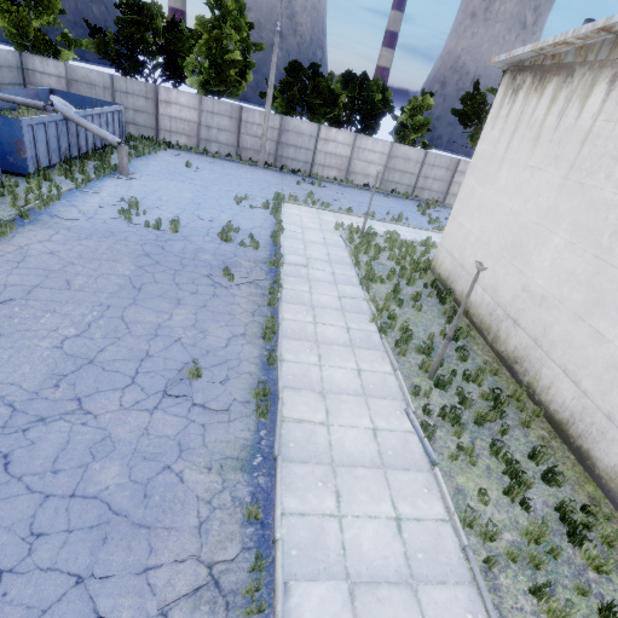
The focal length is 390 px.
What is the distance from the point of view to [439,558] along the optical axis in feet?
19.3

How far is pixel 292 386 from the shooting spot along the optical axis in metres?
8.78

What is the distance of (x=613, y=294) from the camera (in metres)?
8.20

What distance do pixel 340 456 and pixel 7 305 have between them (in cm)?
840

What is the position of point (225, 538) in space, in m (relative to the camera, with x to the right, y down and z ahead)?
(-1.19, 3.33, 5.55)

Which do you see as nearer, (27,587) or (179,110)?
(27,587)

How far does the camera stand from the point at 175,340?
31.0ft

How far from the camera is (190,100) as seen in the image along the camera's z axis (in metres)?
28.6

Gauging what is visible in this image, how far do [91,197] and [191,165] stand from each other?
9.46 metres

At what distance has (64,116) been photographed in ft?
62.4

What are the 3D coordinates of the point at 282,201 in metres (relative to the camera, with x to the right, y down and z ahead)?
(-1.41, -5.92, 21.73)

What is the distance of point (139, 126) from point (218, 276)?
73.7 ft

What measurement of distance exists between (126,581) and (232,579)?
1.32 m

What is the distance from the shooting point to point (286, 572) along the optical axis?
5322 mm

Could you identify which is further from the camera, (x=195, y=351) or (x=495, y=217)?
(x=495, y=217)

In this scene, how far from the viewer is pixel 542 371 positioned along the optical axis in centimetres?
987

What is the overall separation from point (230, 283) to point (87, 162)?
526 inches

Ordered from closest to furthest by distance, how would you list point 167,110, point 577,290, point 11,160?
point 577,290 < point 11,160 < point 167,110

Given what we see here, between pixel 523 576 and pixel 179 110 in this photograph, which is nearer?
pixel 523 576

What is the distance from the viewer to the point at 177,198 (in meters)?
19.0

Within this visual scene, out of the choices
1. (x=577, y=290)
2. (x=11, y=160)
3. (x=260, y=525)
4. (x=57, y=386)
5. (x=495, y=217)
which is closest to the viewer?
(x=260, y=525)

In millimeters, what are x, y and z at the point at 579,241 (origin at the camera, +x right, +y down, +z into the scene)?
(6747, -1670, 9359)

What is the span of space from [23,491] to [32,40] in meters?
33.2
